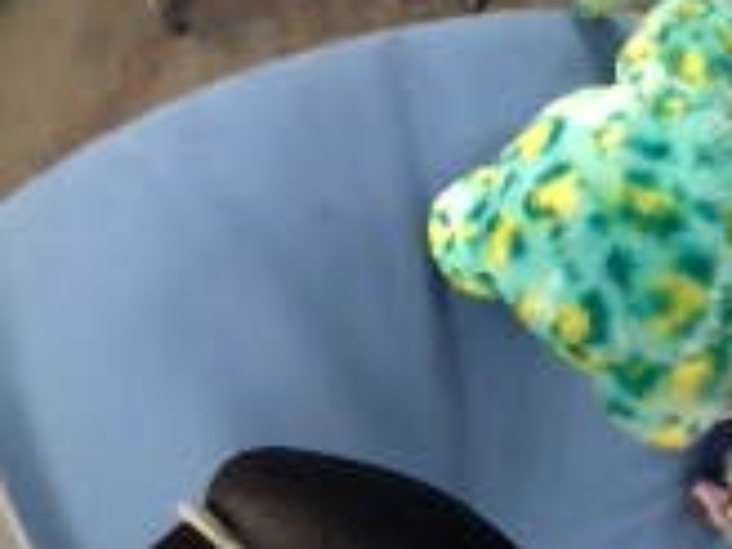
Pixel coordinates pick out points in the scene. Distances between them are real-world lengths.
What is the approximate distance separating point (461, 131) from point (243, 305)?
0.129 m

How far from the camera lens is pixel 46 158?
90.1cm

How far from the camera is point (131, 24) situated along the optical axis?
84.5 cm

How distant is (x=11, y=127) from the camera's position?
3.051 feet

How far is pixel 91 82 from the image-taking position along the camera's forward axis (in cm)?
87.1

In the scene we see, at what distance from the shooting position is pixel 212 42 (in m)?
0.816

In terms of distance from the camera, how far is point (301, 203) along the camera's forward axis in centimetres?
15.4

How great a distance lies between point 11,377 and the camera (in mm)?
176

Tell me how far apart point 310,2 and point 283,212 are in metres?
0.960

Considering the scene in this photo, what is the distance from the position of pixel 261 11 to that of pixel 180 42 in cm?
28.3

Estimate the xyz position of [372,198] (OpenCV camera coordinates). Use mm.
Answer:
(4, -33, 151)

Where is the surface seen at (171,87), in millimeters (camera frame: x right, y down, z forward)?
(-561, -572, 835)

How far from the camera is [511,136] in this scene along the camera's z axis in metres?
0.145

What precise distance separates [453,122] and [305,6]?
0.944 meters

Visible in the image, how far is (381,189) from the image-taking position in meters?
0.151

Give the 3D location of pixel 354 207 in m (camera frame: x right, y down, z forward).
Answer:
(-0.004, -0.030, 0.152)
